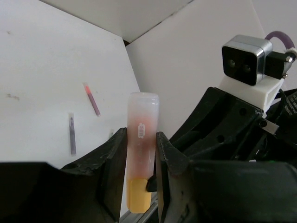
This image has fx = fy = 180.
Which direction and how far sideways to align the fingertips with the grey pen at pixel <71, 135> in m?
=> left: 0.202 m
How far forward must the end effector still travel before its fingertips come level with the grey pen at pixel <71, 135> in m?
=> around 0.181 m
